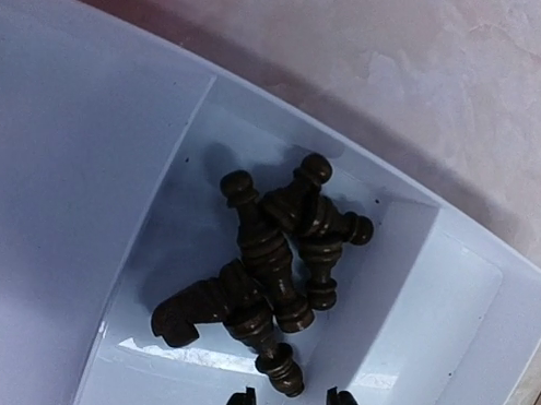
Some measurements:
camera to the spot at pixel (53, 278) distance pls 0.121 m
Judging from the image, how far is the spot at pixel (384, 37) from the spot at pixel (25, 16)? 0.138 m
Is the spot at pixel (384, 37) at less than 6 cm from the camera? no
